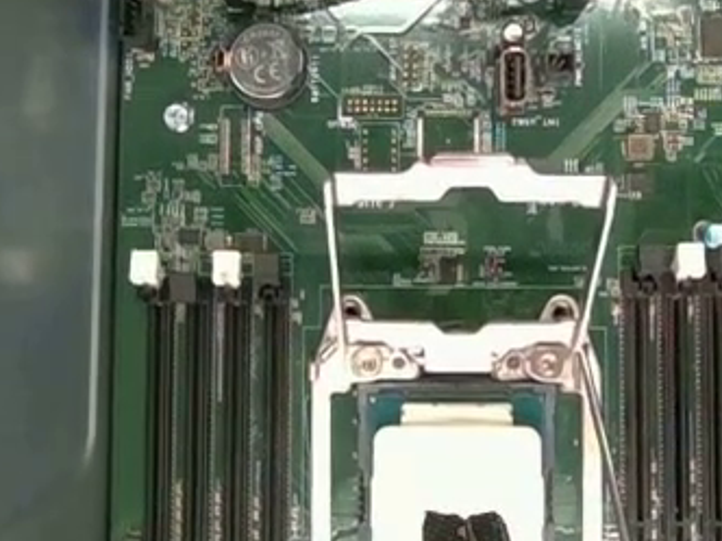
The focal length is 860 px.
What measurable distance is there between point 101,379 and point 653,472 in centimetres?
14.5

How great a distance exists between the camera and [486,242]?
0.227m

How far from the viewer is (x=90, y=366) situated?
227 millimetres

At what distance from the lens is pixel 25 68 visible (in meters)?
0.185

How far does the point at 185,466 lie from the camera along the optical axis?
0.231 meters

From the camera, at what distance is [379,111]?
22.8 centimetres

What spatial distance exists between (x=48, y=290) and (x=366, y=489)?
0.092 meters

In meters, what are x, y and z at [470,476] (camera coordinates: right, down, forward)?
(0.028, 0.051, 0.220)

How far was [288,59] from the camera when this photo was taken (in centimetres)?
22.4

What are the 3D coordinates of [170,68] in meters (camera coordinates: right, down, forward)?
(-0.051, -0.055, 0.232)

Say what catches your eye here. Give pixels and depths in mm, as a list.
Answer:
- cpu (457, 472): 221 mm

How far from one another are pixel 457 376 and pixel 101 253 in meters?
0.098

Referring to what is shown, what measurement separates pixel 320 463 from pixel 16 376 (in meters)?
0.080

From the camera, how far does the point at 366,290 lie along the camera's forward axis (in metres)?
0.230

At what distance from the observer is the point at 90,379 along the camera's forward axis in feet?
0.746
